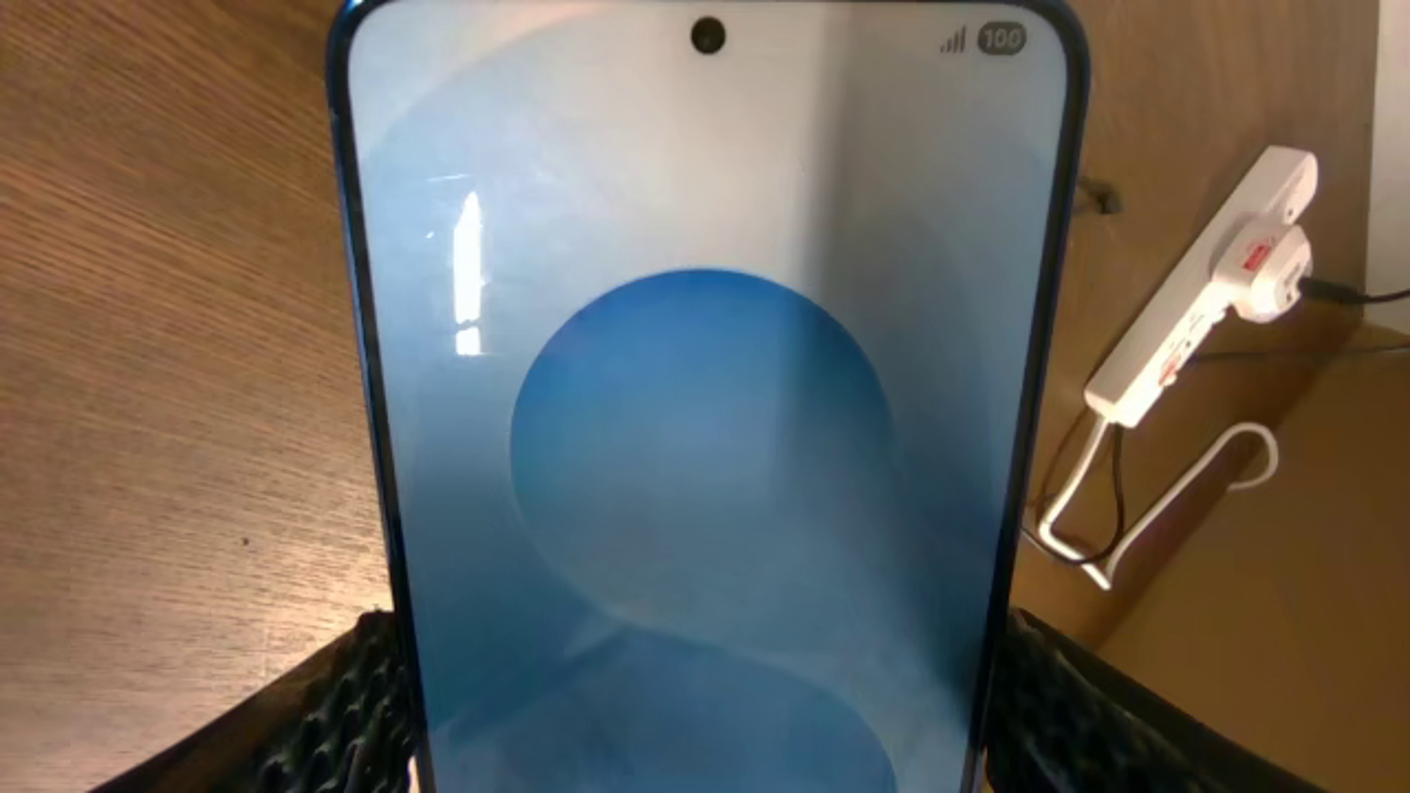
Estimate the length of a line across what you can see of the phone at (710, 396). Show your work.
True size ≈ 7.7 cm
Opposite edges: (369, 396), (1036, 396)
Size in pixels = 1036 - 369 = 667 px
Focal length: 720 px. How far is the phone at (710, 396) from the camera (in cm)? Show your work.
Distance from the camera = focal length × true size / size in pixels = 720 × 7.7 / 667 = 8.3 cm
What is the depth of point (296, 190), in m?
0.190
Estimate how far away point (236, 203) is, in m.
0.184
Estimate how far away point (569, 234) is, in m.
0.078
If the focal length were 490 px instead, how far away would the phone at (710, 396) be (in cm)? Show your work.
Distance from the camera = focal length × true size / size in pixels = 490 × 7.7 / 667 = 5.7 cm
